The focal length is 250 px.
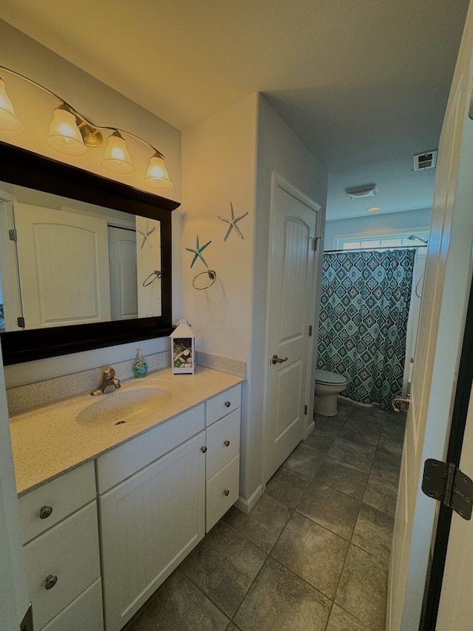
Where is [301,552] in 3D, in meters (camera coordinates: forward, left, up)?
(1.34, -0.34, -1.27)

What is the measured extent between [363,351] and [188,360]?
2.35 metres

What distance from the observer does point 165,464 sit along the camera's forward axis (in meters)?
1.08

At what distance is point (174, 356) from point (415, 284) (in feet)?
8.77

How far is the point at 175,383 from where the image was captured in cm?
141

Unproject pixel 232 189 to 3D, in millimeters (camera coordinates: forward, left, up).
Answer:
(1465, 22, 732)

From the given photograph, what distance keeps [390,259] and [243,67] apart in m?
2.40

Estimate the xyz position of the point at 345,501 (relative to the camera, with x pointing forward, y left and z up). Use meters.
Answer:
(1.68, -0.72, -1.23)

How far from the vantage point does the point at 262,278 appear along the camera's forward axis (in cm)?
152

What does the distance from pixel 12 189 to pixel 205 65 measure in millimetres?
1025

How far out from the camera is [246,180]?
140 centimetres

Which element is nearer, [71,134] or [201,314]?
[71,134]

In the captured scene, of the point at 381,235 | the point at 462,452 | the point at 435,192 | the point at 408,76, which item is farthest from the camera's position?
the point at 381,235

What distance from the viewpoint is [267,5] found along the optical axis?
93 centimetres

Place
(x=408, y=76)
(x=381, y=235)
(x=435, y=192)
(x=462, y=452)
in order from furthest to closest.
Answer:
(x=381, y=235), (x=408, y=76), (x=435, y=192), (x=462, y=452)

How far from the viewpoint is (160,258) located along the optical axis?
1629 millimetres

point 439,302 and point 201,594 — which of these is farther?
point 201,594

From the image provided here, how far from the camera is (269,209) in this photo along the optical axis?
151 centimetres

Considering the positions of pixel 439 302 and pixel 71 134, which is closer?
pixel 439 302

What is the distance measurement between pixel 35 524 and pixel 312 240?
86.7 inches

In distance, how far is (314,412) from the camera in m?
2.83

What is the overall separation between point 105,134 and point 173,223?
565 mm

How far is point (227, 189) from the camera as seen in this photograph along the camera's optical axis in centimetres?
149
